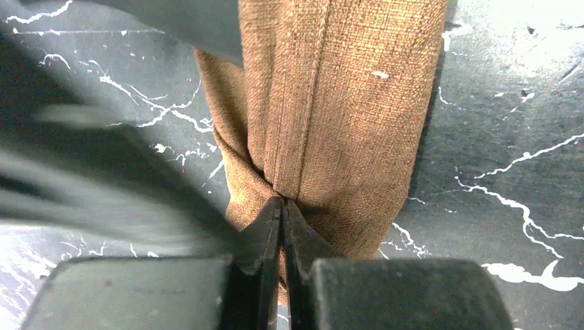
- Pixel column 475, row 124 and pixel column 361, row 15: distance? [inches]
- roughly 2.3 inches
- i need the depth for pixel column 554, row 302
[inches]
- Around 4.8 inches.
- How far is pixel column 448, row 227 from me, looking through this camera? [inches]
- 5.1 inches or so.
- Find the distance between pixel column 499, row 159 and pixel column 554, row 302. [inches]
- It's about 2.6 inches.
